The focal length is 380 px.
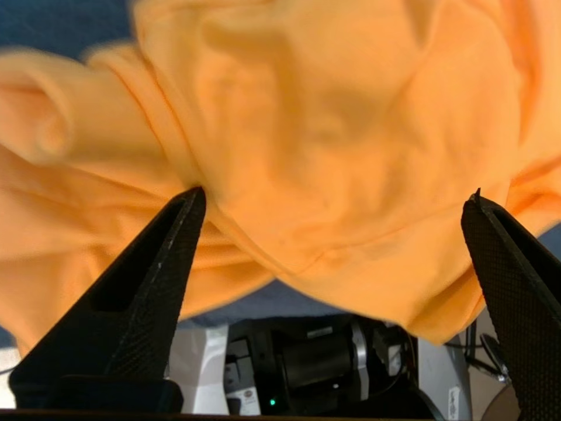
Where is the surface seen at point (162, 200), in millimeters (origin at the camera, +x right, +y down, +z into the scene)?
(-40, -3, 133)

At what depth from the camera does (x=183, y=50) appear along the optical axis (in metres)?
0.12

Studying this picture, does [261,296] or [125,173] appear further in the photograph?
[261,296]

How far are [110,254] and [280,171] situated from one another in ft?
0.21

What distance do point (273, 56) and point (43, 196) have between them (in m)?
0.08

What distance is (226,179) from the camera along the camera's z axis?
0.418 feet

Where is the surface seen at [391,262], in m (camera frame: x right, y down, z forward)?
(0.047, 0.022, 0.157)

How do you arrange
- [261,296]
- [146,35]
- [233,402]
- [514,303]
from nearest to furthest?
[514,303] < [146,35] < [261,296] < [233,402]

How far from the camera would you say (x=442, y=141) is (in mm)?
134

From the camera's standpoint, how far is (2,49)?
13.1 centimetres

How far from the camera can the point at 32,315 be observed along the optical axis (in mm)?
125

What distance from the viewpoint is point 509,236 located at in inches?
3.70

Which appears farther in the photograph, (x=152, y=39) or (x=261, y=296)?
(x=261, y=296)

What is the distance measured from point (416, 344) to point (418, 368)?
0.132ft

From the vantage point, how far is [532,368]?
79mm

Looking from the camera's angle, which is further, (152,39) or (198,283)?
(198,283)

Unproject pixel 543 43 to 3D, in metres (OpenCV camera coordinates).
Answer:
(0.096, -0.061, 0.133)

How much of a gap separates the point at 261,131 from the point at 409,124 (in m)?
0.05

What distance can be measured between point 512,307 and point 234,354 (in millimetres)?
562

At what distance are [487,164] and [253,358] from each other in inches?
21.87

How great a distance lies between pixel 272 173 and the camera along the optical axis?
13.0cm

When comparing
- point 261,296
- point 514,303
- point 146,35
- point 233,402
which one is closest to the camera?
point 514,303

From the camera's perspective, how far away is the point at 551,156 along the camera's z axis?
152 millimetres
